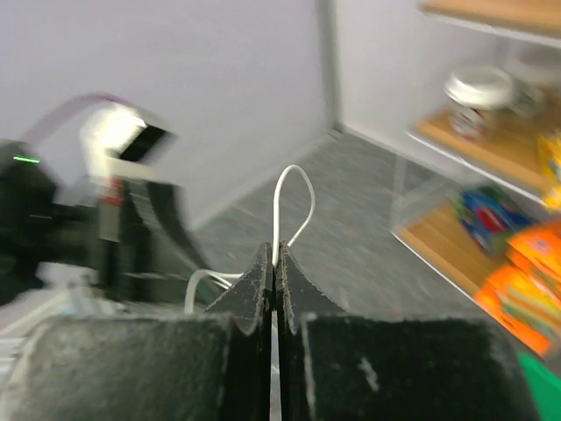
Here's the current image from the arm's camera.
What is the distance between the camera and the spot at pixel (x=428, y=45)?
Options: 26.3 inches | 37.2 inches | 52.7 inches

26.3 inches

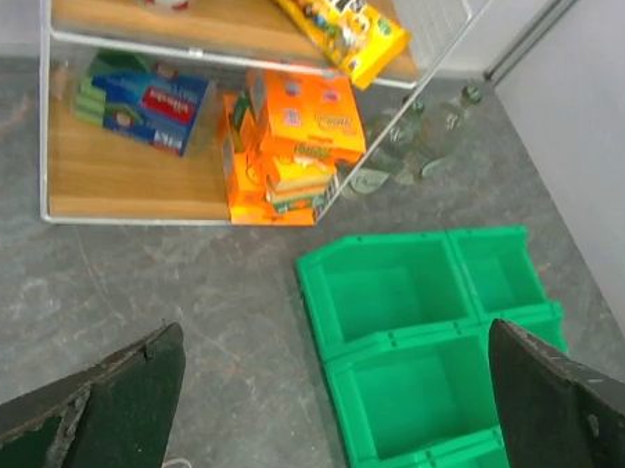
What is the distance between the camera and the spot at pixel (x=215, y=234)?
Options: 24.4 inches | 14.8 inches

24.4 inches

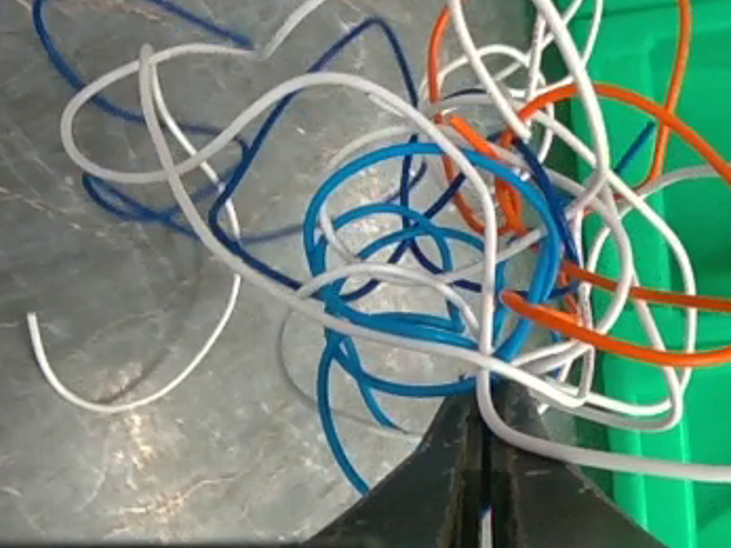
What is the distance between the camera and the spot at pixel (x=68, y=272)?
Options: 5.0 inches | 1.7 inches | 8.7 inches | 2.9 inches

8.7 inches

